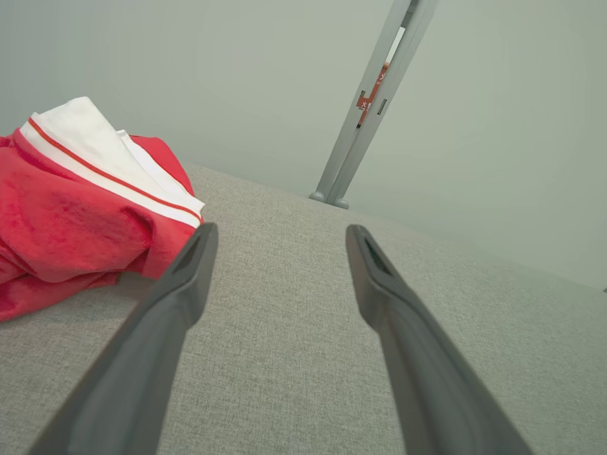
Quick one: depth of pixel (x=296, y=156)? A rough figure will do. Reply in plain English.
The distance between the camera and pixel (x=296, y=156) comes out to 29 in.
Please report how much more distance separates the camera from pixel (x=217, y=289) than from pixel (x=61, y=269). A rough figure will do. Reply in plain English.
The difference in camera distance, pixel (x=217, y=289) minus pixel (x=61, y=269), is 3 in.
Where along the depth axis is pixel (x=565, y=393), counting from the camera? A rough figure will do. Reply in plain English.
From the lens, pixel (x=565, y=393) is about 12 in away.
